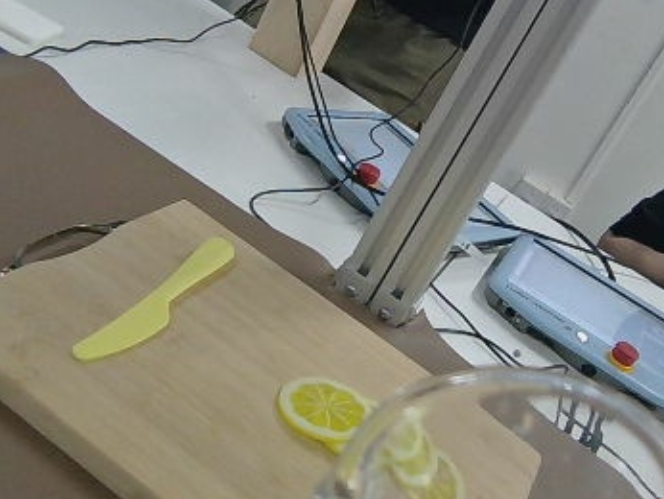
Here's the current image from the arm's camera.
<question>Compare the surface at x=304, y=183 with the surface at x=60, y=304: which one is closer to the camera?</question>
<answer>the surface at x=60, y=304</answer>
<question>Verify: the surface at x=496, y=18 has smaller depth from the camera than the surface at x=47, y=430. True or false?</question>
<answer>false</answer>
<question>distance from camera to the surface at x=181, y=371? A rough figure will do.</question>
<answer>54 cm</answer>
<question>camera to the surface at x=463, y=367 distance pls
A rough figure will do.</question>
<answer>70 cm</answer>
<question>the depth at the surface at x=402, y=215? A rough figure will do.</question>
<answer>67 cm</answer>
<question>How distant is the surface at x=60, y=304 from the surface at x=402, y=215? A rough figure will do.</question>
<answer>25 cm</answer>
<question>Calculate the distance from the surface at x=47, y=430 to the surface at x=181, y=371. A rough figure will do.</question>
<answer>9 cm</answer>
